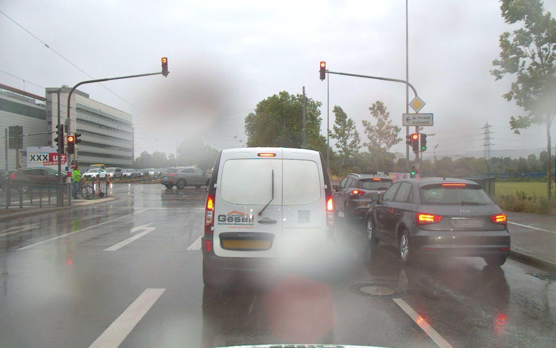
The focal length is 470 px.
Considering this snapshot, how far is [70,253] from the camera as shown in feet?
73.7

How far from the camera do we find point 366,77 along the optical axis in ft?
76.2

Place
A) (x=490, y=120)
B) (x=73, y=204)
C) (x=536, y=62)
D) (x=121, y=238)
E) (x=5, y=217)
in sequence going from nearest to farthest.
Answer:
(x=121, y=238) → (x=5, y=217) → (x=536, y=62) → (x=73, y=204) → (x=490, y=120)

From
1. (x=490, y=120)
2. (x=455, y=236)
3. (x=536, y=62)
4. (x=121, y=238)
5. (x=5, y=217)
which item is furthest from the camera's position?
(x=490, y=120)

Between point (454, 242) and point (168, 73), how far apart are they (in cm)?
1857

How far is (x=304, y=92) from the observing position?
67187 mm

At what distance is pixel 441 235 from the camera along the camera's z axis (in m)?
7.25

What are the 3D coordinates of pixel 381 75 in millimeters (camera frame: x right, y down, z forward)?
(4945, -4535, 23266)

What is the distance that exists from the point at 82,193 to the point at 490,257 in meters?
20.3

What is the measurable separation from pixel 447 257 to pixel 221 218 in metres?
3.78

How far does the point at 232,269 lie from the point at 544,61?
1599 centimetres

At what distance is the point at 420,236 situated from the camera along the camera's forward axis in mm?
7290

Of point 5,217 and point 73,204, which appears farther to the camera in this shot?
point 73,204

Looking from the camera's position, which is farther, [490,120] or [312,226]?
[490,120]

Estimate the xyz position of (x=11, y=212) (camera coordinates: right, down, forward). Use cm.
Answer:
(-870, 125, 1501)

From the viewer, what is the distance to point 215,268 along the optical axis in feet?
18.5

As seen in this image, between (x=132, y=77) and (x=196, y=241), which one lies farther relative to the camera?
(x=132, y=77)

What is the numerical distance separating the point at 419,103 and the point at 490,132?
11.6ft

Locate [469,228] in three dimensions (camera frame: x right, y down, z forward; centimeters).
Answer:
(290, 84, 726)

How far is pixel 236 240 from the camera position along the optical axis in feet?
18.7

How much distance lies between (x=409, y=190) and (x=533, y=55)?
40.1 feet

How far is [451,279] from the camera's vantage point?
7212 millimetres

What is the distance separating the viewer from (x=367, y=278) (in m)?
5.69
